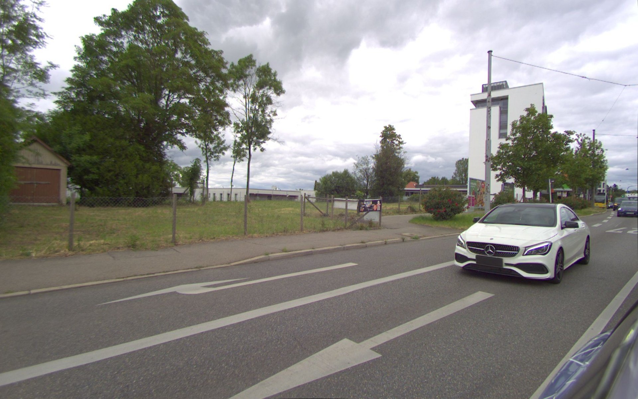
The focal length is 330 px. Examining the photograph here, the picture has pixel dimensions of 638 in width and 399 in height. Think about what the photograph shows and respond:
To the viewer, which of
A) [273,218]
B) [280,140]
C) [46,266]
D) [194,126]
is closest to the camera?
[46,266]

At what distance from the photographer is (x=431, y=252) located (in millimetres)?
9036

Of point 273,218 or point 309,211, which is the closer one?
point 273,218

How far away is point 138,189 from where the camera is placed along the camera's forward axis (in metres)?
22.0

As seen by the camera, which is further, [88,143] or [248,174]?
[248,174]

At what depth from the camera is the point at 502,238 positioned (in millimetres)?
6002

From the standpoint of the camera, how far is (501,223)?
6788 millimetres

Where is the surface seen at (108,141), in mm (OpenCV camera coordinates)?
(-13086, -3330, 20959)

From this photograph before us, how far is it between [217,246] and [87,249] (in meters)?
2.91

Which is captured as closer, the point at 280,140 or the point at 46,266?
the point at 46,266

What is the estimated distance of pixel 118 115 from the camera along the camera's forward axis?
80.5ft

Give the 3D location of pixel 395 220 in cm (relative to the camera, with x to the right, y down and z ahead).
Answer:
(446, 134, 1829)

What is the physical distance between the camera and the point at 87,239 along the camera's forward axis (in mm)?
9039

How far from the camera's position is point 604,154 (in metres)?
42.3

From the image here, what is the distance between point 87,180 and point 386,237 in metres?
19.4

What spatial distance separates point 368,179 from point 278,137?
2805cm

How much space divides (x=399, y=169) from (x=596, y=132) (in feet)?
92.0

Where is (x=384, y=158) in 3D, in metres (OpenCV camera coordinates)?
(12.44, -6.28, 58.31)

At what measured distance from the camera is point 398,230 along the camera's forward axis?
13.9 meters

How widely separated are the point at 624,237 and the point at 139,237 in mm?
17280

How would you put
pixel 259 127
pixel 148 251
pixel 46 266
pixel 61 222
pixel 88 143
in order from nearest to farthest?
pixel 46 266
pixel 148 251
pixel 61 222
pixel 88 143
pixel 259 127

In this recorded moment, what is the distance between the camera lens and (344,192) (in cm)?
5541

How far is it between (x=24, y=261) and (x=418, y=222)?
52.0 feet
